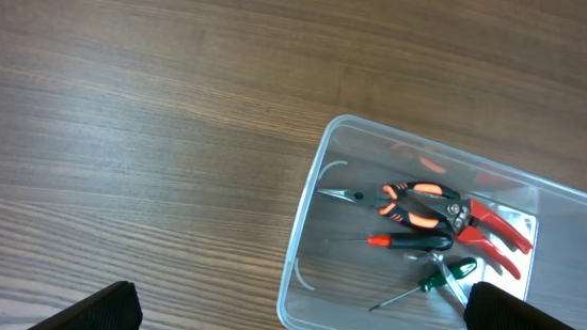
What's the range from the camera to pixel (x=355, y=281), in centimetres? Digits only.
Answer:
37
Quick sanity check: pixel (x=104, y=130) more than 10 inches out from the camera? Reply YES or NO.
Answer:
YES
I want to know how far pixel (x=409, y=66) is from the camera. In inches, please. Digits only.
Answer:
16
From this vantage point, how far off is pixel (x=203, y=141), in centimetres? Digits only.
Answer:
38
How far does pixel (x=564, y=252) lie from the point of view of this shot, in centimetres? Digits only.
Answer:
41
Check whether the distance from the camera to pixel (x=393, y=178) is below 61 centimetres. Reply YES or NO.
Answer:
YES
